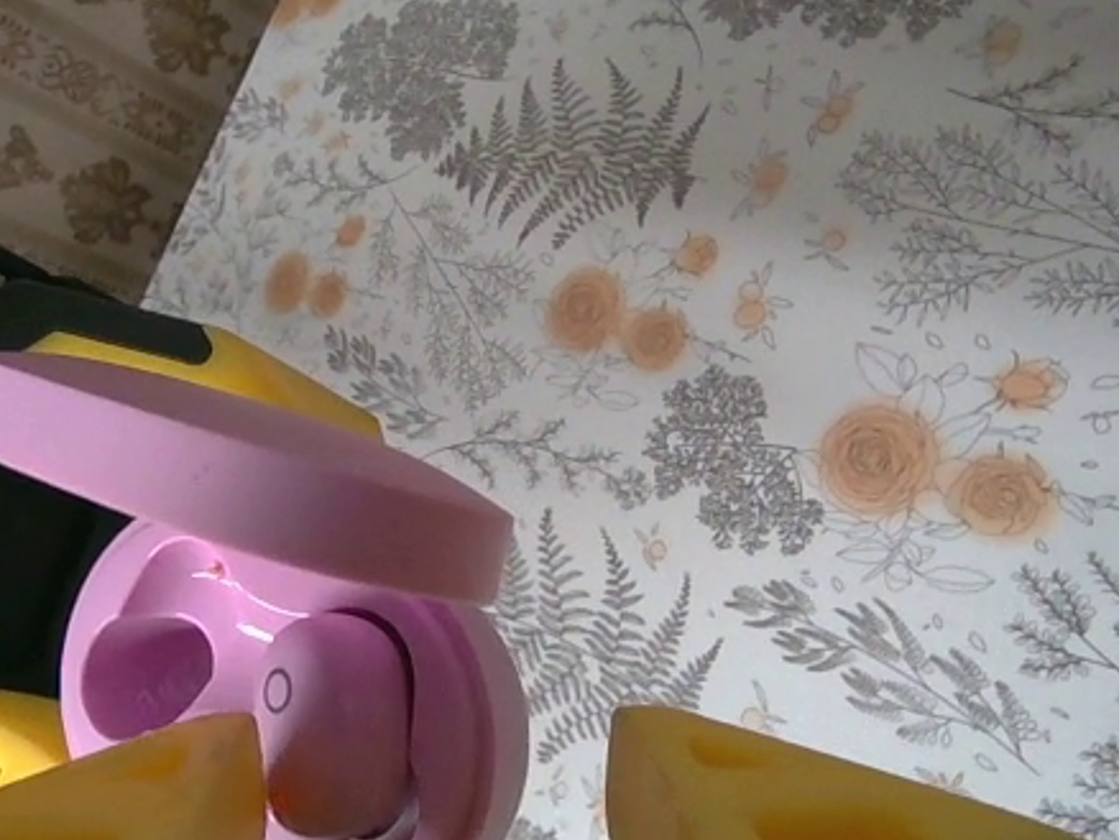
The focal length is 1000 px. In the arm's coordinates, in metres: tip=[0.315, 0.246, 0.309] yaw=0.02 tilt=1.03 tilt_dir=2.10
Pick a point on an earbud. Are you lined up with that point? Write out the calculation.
Earbud: pixel (333, 680)
Going straight down, the gripper lands at: (443, 754)
Offset right in the image ≈ -0.006 m
Offset up in the image ≈ 0.006 m
Image right, in the arm's axes = (cos(yaw), sin(yaw)) = (cos(0.02), sin(0.02)) = (1.000, 0.020)
Image up, in the arm's axes = (-sin(yaw), cos(yaw)) = (-0.020, 1.000)
Move = offset right * image right + offset up * image up = -0.006 * (1.000, 0.020) + 0.006 * (-0.020, 1.000) = (-0.006, 0.006) m
Goal = tip + move = (0.315, 0.246) + (-0.006, 0.006) = (0.309, 0.252) m
Length of the move = sqrt((-0.006)^2 + 0.006^2) = 0.008 m
Lined up (within 0.02 m)? 0.008 < 0.02, so yes
